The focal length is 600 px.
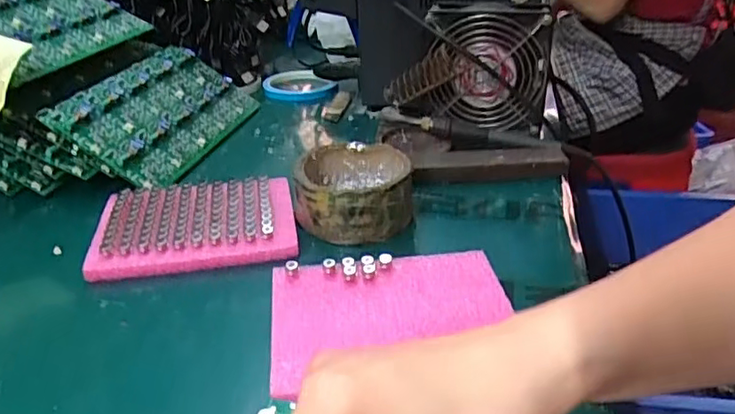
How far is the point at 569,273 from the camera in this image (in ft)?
1.327

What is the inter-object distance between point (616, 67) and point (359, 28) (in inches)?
24.25

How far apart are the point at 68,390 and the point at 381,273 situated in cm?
19.1

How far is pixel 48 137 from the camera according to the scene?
1.631 feet

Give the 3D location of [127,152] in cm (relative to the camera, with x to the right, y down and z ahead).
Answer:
(-20.2, -4.6, 50.5)

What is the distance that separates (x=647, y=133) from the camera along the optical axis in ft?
3.614

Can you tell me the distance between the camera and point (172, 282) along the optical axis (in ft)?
1.324

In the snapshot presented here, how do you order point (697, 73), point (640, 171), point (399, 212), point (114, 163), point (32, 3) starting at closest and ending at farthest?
1. point (399, 212)
2. point (114, 163)
3. point (32, 3)
4. point (697, 73)
5. point (640, 171)

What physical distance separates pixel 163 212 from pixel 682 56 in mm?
962

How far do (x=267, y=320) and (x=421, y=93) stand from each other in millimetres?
308

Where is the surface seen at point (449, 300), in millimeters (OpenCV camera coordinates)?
(49, 56, 362)

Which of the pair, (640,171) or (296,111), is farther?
(640,171)

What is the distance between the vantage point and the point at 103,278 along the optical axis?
0.398m

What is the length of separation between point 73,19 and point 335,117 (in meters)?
0.272

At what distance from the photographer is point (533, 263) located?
16.44 inches

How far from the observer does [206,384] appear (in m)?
0.322

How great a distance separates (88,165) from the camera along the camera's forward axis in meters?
0.501

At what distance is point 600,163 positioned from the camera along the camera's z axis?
1134 millimetres

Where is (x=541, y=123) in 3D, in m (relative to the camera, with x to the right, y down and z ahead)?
(0.170, -0.082, 0.588)

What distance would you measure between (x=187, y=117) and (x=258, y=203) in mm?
172

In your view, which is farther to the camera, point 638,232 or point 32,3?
point 638,232

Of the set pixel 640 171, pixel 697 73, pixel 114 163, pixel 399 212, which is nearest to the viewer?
pixel 399 212

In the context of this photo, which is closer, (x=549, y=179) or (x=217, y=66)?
(x=549, y=179)
